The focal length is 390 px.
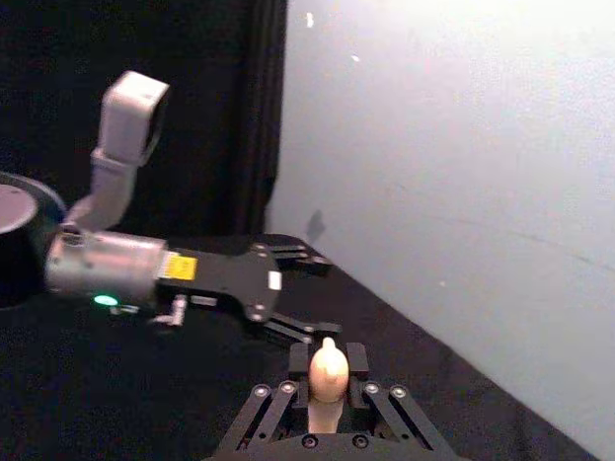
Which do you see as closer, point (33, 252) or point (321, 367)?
point (321, 367)

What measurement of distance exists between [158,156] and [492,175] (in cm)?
69.5

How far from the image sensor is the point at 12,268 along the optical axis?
26.7 cm

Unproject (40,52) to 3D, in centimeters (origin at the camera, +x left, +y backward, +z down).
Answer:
(49.3, -71.6, -32.9)

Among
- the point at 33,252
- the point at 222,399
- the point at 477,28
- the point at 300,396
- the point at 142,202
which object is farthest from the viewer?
the point at 142,202

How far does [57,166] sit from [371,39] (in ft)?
2.150

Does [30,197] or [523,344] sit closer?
[30,197]

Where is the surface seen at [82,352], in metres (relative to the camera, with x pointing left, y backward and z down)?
(0.234, -0.402, 0.128)

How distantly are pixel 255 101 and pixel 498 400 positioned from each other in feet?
2.450

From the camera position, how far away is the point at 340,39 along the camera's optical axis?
0.704 metres

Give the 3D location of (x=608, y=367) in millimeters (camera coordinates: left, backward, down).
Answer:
(-284, -362, 130)

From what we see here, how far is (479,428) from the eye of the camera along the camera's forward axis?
0.377m

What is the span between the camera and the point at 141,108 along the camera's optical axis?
20.8 cm

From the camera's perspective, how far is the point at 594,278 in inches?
14.52

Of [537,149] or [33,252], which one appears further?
[537,149]

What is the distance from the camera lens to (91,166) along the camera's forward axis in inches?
32.02

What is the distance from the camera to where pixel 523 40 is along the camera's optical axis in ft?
1.372

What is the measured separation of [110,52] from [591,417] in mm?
942

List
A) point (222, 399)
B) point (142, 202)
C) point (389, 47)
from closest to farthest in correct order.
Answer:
point (222, 399) → point (389, 47) → point (142, 202)

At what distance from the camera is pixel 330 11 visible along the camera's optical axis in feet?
2.387

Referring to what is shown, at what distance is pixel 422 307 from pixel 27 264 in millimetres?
473

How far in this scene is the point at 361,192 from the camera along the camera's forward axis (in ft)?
2.207

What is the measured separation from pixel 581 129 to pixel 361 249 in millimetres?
374
